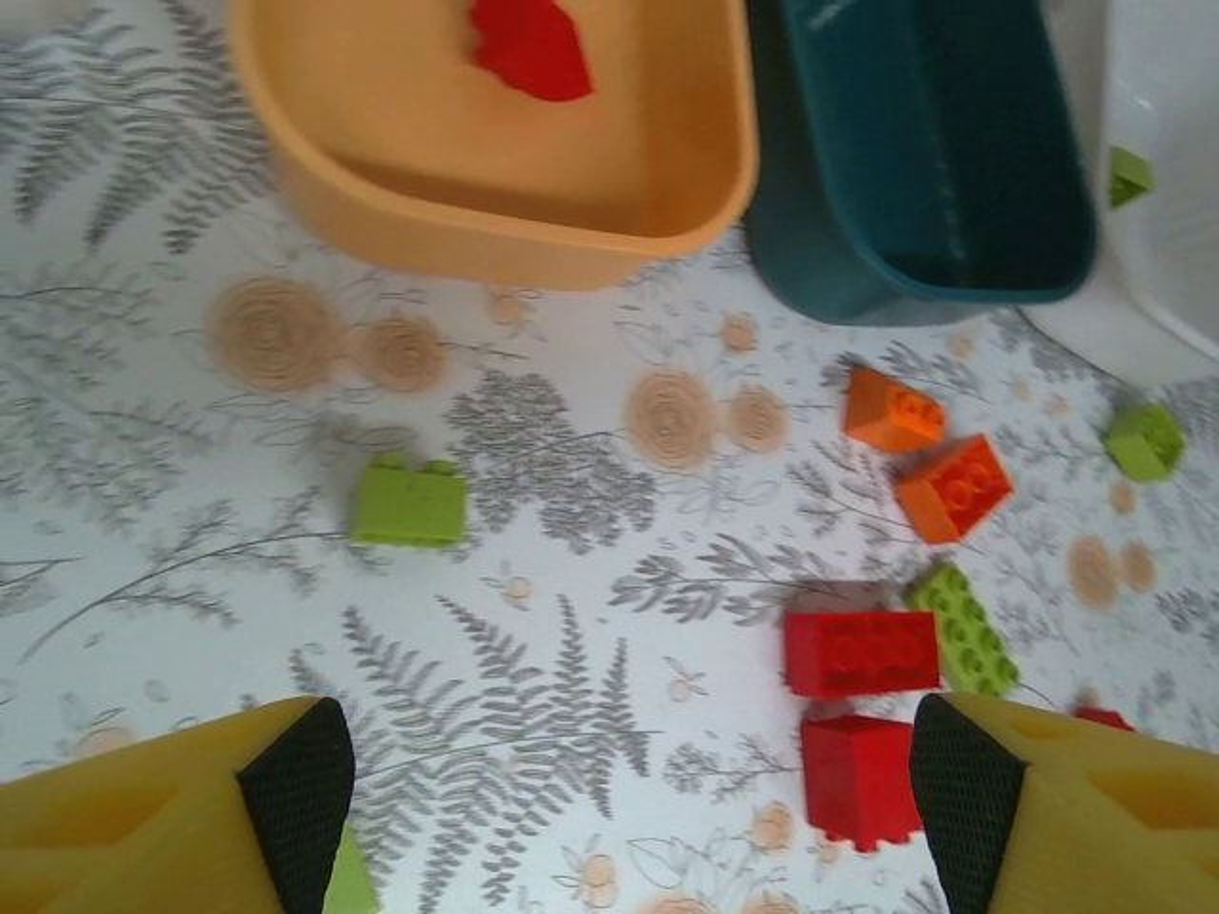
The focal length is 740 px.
As the camera sees it, getting the orange lego @ (890,417) to the red lego @ (844,655) takes a move of 3cm to the left, 9cm down and 2cm back.
Looking at the image, the green lego @ (1145,438) is positioned relative to the red lego @ (844,655) in this vertical direction: up.
direction to move the green lego @ (1145,438) to reach the red lego @ (844,655), left or right: left
